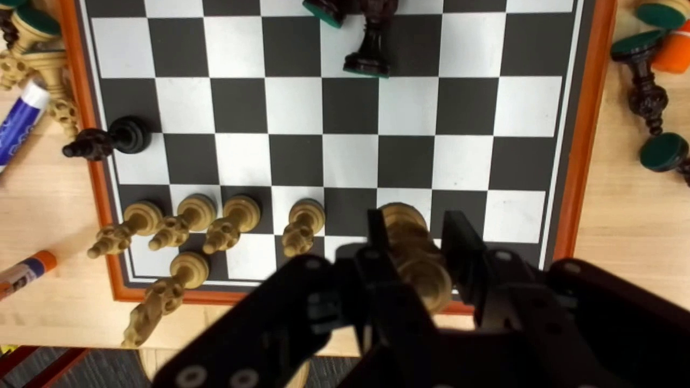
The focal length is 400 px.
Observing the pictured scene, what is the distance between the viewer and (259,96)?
282 mm

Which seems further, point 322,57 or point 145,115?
point 145,115

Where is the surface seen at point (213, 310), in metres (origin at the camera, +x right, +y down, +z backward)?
(-0.119, 0.103, -0.353)

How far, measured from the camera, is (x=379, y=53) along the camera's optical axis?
0.250 metres

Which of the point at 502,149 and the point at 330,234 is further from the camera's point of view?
the point at 330,234

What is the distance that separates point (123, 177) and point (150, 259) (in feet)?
0.233

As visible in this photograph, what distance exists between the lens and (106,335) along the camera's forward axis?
378 mm

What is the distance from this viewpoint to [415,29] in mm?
261

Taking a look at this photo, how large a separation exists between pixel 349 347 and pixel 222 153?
0.203m

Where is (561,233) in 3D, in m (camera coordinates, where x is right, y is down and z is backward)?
(0.160, 0.029, -0.293)

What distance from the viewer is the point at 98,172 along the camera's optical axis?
0.316m

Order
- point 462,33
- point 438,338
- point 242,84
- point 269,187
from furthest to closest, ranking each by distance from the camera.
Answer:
point 269,187 → point 242,84 → point 462,33 → point 438,338

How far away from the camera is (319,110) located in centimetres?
28.1

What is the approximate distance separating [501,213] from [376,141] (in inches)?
4.21

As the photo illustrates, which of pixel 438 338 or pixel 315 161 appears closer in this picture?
pixel 438 338

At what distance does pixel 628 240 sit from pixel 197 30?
357 mm

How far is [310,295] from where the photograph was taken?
0.108m

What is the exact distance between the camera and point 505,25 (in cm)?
25.6

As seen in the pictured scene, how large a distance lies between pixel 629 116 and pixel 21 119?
1.474ft

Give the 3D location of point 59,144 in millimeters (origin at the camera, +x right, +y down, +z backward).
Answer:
(-233, -41, -322)

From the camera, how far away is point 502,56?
261 mm

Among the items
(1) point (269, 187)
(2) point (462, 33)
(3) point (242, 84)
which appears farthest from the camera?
(1) point (269, 187)

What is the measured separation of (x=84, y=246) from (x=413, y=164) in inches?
11.57
